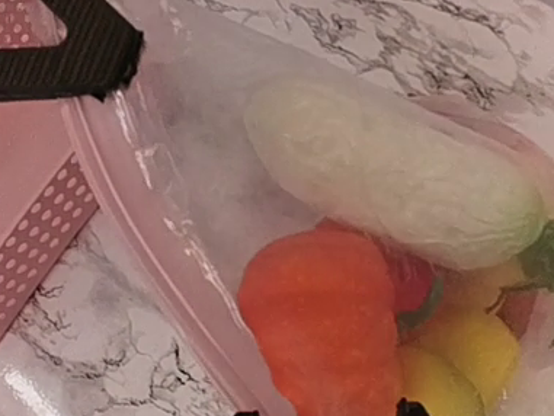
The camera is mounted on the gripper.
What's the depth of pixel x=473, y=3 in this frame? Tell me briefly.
429 mm from the camera.
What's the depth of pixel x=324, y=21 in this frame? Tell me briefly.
436 mm from the camera.
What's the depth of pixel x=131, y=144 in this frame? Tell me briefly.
108 mm from the camera.
